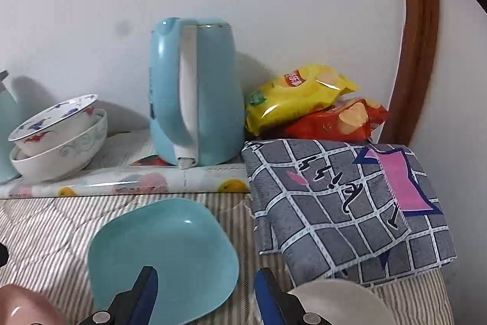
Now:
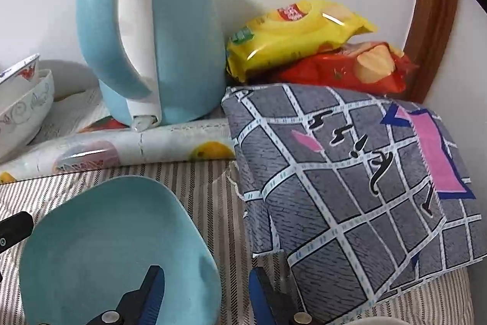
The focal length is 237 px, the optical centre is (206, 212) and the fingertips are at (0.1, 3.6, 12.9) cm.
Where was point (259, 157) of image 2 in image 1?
[264, 188]
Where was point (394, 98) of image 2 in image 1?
[368, 142]
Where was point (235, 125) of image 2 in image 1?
[250, 168]
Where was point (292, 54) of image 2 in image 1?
[293, 114]
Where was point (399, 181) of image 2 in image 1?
[367, 204]
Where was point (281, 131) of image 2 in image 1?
[280, 171]
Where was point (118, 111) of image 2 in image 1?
[164, 152]
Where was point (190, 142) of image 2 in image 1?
[219, 179]
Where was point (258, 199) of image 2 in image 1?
[264, 216]
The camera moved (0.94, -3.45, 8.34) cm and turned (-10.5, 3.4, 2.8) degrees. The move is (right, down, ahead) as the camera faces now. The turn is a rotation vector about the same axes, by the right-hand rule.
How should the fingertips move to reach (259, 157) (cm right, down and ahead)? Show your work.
Same point in image 1: (264, 188)
Lens distortion: small
With the camera's turn undone = (264, 188) rotated by (10.5, -3.4, -2.8) degrees = (249, 141)
Parallax in y = 141 - 157 = -16 px
Pixels from centre = 141 - 212 = -71 px
Depth = (focal length * move down - pixels from centre * move ahead) / parallax = (237 * (-3.45) - (-71) * 8.34) / (-16) = (-817.65 - (-592.14)) / (-16) = -225.51 / (-16) = 14.1 cm
Right of the camera: about 3.3 cm
Down from the camera: about -3.4 cm
Offset = (right, down, depth) - fingertips = (3.3, -3.4, 14.1) - (0.1, 3.6, 12.9) = (3.2, -7.0, 1.2) cm
Would closing now pinch that exact spot? no
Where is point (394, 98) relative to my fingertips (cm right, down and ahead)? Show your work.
Same point in image 1: (368, 142)
Lens distortion: too large to triangulate
Estimated depth: about 14.7 cm
Right of the camera: about 17.3 cm
Down from the camera: about -10.5 cm
Offset = (right, down, depth) - fingertips = (17.3, -10.5, 14.7) - (0.1, 3.6, 12.9) = (17.2, -14.1, 1.8) cm
Would closing now pinch that exact spot? no
